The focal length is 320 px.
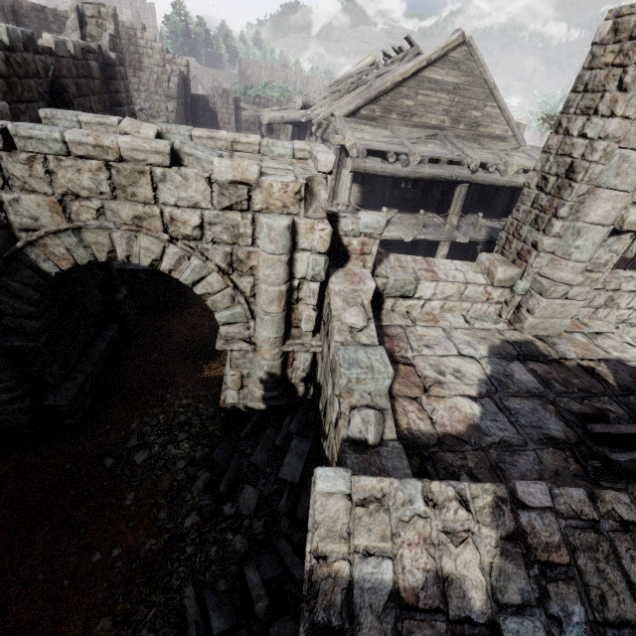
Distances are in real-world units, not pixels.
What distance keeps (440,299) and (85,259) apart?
21.5 feet

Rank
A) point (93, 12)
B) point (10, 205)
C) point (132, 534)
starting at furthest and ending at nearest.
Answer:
point (93, 12)
point (132, 534)
point (10, 205)

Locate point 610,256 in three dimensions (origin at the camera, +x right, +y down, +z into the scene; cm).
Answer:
(636, -133, 691)

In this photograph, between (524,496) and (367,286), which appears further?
(367,286)

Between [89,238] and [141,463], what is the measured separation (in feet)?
12.7

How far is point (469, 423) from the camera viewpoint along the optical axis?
474 centimetres

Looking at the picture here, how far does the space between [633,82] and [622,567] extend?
21.4 feet

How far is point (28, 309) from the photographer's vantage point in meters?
4.83

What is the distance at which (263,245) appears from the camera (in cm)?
458

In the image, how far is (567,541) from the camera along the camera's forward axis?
2.48m

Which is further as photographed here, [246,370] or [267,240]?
[246,370]

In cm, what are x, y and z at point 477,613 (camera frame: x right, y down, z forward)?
(112, 208, 224)

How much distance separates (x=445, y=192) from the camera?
14109 mm

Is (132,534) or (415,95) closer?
(132,534)

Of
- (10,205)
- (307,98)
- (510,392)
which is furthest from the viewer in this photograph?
(307,98)

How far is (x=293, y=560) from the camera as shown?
4.29 meters

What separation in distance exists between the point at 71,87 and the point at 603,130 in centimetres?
1167

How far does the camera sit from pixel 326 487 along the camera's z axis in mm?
2789

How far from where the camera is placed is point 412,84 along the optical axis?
11.8m

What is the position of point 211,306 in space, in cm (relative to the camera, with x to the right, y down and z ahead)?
(-174, -19, 519)

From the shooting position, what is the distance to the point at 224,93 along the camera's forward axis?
24.2 m

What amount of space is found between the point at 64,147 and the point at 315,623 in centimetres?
532

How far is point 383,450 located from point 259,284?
2934mm
